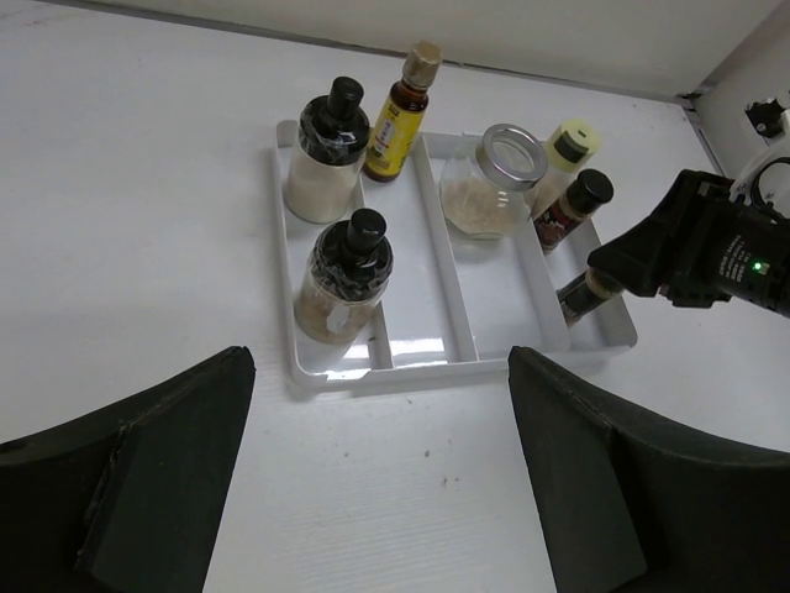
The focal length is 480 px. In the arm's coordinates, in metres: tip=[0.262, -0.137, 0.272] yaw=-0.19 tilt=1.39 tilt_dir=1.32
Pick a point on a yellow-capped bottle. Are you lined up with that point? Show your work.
Yellow-capped bottle: pixel (565, 152)
Where the gripper would land, going straight down: (287, 479)
Gap right in the image ≈ 0.234 m
Gap up in the image ≈ 0.308 m
Image right, in the arm's axes = (cos(yaw), sin(yaw)) = (cos(-0.19), sin(-0.19)) = (0.982, -0.189)
Image up, in the arm's axes = (-sin(yaw), cos(yaw)) = (0.189, 0.982)
Move = gap right × image right + gap up × image up = 0.234 × (0.982, -0.189) + 0.308 × (0.189, 0.982) = (0.288, 0.258) m
Target = tip + move = (0.262, -0.137) + (0.288, 0.258) = (0.550, 0.121) m
Distance to move = √(0.288² + 0.258²) = 0.387 m
Lined up (within 0.02 m)? 0.387 ≥ 0.02, so no
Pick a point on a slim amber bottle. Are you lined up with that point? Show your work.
Slim amber bottle: pixel (398, 111)
Where the gripper would land, going straight down: (287, 479)
Gap right in the image ≈ 0.057 m
Gap up in the image ≈ 0.306 m
Image right, in the arm's axes = (cos(yaw), sin(yaw)) = (cos(-0.19), sin(-0.19)) = (0.982, -0.189)
Image up, in the arm's axes = (-sin(yaw), cos(yaw)) = (0.189, 0.982)
Move = gap right × image right + gap up × image up = 0.057 × (0.982, -0.189) + 0.306 × (0.189, 0.982) = (0.114, 0.290) m
Target = tip + move = (0.262, -0.137) + (0.114, 0.290) = (0.376, 0.153) m
Distance to move = √(0.114² + 0.290²) = 0.312 m
Lined up (within 0.02 m)? 0.312 ≥ 0.02, so no
